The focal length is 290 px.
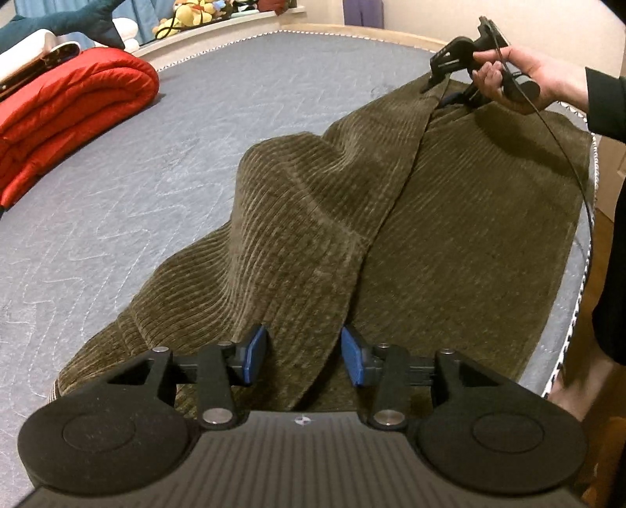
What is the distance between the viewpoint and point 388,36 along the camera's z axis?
0.85 m

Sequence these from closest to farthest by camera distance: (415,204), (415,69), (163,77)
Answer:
(415,204), (415,69), (163,77)

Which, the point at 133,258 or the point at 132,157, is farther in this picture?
the point at 132,157

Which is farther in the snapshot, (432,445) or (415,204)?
(415,204)

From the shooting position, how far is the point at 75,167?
51.0cm

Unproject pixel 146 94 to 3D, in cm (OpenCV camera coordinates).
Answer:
(-44.8, -47.1, 62.8)

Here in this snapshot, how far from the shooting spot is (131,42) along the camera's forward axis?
0.84 m

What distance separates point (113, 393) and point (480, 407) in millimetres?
97

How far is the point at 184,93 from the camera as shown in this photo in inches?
26.15

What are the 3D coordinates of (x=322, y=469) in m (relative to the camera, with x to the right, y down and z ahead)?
(0.003, 0.040, 0.046)

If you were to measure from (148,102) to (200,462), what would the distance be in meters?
0.90

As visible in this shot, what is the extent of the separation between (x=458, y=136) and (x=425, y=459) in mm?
398

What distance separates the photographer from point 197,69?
857 millimetres

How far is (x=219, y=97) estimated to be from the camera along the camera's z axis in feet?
1.91

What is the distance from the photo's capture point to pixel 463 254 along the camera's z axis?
225 mm

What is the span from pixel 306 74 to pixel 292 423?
0.75 m

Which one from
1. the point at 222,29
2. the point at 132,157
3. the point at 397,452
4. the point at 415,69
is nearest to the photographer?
the point at 397,452

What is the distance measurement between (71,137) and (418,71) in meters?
0.94

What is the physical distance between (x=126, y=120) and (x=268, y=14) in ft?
3.51

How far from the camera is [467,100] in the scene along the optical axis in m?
0.39

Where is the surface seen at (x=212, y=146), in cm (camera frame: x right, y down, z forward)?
(-15.0, -18.5, 42.3)

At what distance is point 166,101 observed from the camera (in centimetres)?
65.5
